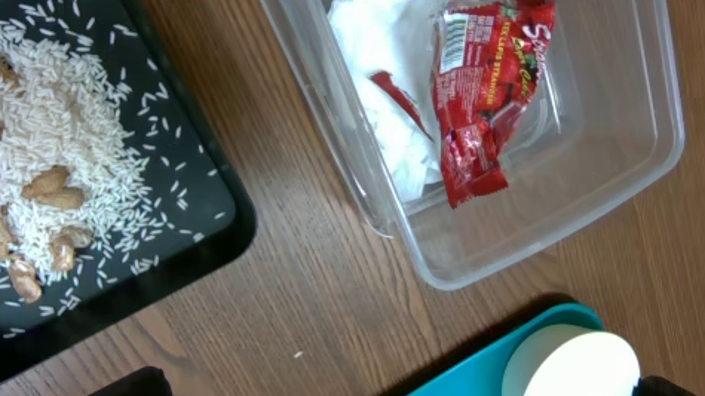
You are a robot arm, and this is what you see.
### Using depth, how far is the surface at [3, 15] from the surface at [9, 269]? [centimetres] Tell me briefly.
The estimated distance from the surface at [9, 269] to the surface at [3, 15] is 13.3 cm.

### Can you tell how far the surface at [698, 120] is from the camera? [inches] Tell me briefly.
The z-distance from the camera to the surface at [698, 120] is 15.9 in.

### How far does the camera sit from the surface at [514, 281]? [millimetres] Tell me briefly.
Looking through the camera, the surface at [514, 281] is about 380 mm away.

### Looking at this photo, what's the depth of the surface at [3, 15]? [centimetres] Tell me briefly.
The estimated depth of the surface at [3, 15] from the camera is 26.5 cm.

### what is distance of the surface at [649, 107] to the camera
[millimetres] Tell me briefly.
The surface at [649, 107] lies at roughly 280 mm from the camera.

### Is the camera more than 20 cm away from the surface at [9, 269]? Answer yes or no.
Yes.

